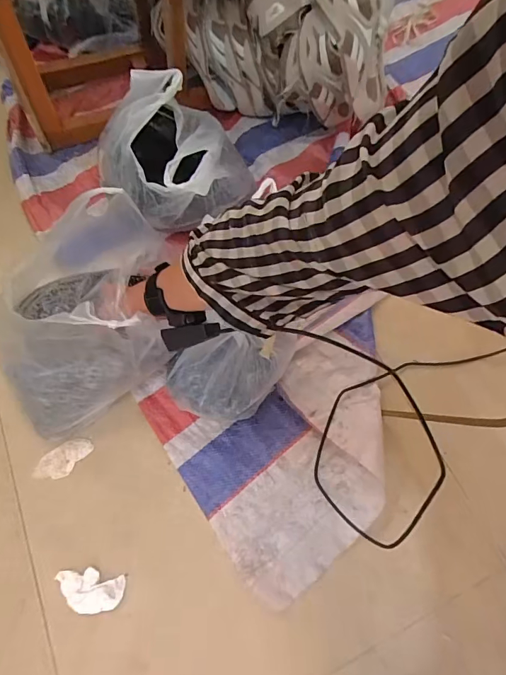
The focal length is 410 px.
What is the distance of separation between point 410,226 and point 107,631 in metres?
0.602

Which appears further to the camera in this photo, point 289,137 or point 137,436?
point 289,137

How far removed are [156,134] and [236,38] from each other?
243 millimetres

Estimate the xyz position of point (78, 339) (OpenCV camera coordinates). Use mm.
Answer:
(-227, 2, 518)

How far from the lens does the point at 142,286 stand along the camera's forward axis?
0.493 m

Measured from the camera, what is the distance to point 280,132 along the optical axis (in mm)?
851

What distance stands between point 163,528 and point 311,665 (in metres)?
0.252

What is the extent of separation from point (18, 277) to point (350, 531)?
571mm

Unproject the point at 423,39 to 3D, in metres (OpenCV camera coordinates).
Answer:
(0.422, -0.741, 1.003)

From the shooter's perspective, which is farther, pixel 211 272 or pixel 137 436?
pixel 137 436

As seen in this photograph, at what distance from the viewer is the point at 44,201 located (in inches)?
30.54

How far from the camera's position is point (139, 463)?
60.9 centimetres

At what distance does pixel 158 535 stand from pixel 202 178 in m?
0.502

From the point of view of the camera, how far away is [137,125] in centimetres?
56.8

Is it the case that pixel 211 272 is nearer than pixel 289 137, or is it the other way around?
pixel 211 272

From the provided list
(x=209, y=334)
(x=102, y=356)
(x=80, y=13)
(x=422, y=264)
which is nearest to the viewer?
(x=422, y=264)

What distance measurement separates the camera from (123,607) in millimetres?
537

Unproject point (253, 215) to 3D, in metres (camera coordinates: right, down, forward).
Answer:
(0.000, -0.093, 0.306)

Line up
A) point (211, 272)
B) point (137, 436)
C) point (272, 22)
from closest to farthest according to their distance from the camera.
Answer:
point (211, 272), point (137, 436), point (272, 22)

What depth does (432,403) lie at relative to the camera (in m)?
0.667

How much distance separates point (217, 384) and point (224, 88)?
24.93 inches

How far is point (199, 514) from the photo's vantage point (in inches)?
23.14

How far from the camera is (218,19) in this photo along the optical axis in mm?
738
